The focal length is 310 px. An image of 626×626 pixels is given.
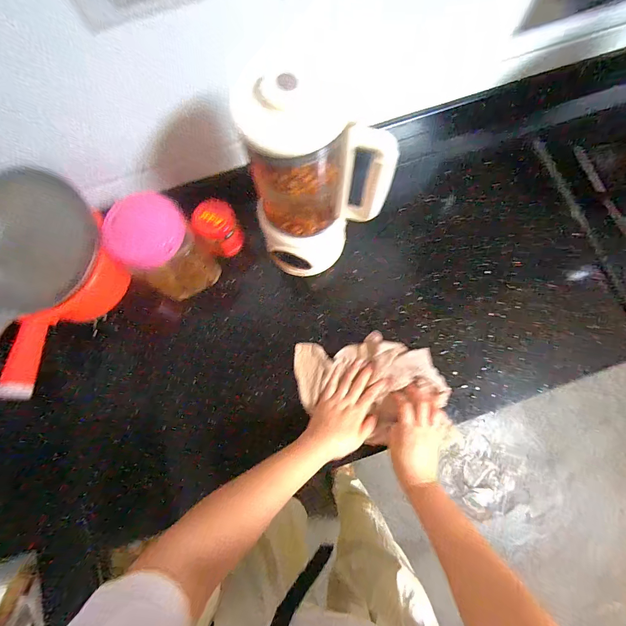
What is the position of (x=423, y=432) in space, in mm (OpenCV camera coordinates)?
(172, 185, 481)

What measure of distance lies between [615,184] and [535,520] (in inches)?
47.83

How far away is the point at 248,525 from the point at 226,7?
642 millimetres

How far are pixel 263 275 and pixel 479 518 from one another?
1.209 meters

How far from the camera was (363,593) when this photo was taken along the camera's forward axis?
20.57 inches

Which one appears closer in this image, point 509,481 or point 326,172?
point 326,172

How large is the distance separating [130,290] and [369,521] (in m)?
0.739

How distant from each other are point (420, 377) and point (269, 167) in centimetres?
40.1

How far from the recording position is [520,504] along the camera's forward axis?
3.892 ft

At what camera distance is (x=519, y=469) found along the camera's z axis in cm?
122.9

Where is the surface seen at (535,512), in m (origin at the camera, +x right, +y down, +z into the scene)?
(0.844, 0.757, 1.180)

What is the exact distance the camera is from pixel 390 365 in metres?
0.533

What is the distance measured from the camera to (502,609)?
317 millimetres

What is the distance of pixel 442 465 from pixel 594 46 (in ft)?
4.171

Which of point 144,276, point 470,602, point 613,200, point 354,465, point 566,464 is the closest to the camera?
point 470,602

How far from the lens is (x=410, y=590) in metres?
0.540

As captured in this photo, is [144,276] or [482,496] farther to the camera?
[482,496]

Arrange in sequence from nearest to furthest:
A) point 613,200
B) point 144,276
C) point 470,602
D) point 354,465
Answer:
point 470,602, point 144,276, point 613,200, point 354,465

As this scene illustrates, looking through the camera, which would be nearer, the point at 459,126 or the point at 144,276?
the point at 144,276

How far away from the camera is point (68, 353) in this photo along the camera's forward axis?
1.671 feet

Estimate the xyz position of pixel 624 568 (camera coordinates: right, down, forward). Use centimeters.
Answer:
(118.4, 97.2, 117.9)

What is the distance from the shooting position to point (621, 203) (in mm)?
589

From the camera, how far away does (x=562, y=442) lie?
1296 mm
